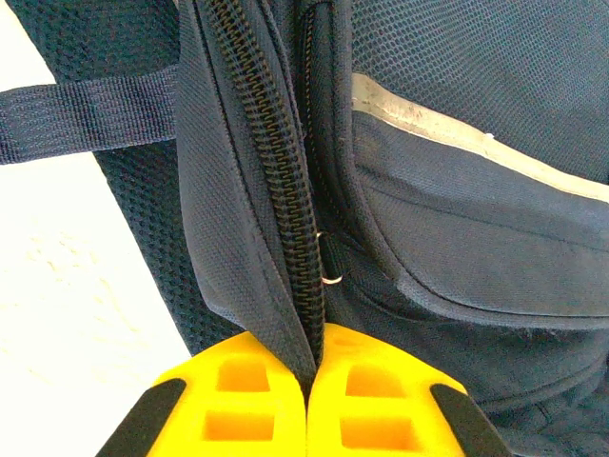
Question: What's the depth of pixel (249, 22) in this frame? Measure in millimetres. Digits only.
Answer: 74

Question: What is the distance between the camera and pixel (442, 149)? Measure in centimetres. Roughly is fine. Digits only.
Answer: 16

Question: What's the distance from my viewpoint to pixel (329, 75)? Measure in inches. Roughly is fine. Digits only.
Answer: 5

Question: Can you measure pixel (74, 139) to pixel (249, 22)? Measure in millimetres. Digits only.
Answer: 87

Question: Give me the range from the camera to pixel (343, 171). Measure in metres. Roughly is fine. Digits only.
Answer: 0.12

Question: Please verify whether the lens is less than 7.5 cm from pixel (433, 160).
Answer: nope

